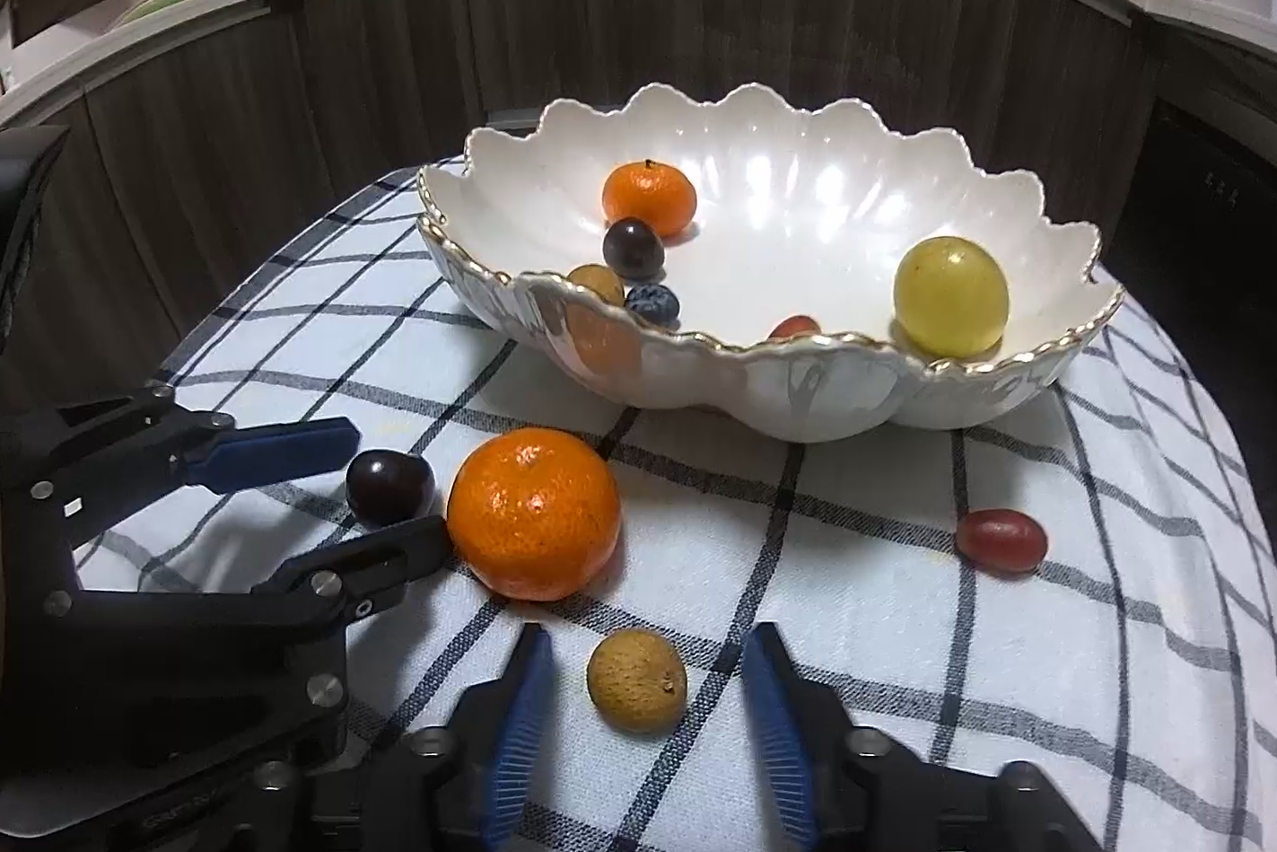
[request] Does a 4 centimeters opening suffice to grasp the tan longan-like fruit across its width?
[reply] Yes.
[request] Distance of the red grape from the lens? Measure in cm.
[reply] 14
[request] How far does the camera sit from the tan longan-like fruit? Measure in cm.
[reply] 11
